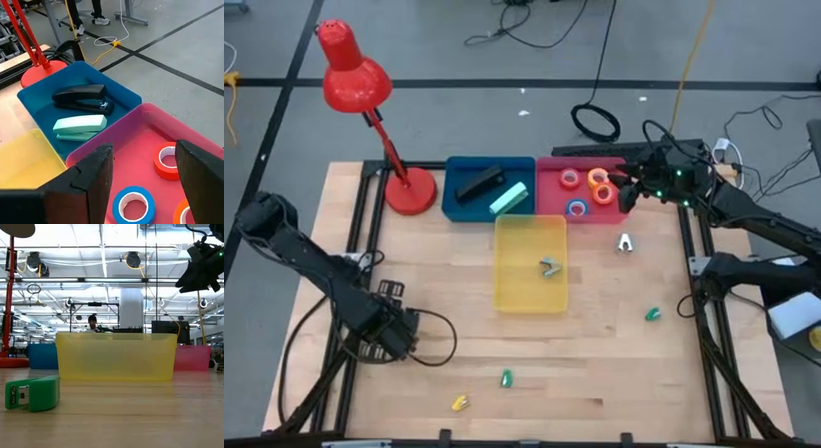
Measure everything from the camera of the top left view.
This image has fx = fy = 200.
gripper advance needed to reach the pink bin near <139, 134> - 27.2 centimeters
